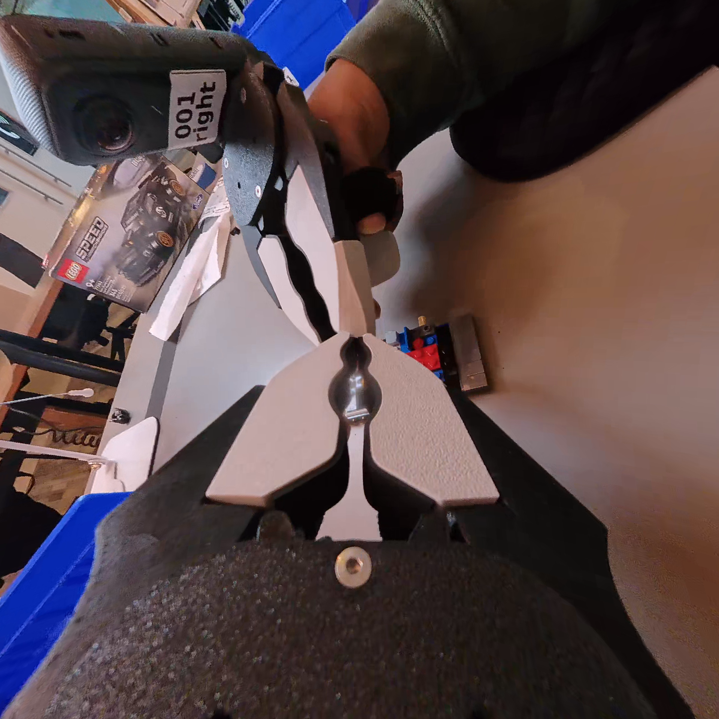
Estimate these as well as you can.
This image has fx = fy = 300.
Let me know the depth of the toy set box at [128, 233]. Around 51.7 cm.
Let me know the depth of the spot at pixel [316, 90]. Around 16.6 cm.
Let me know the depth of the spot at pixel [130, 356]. Around 55.6 cm.
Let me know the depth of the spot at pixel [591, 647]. Around 4.1 cm.
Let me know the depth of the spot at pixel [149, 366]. Around 48.4 cm.
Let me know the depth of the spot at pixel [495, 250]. Around 20.1 cm.
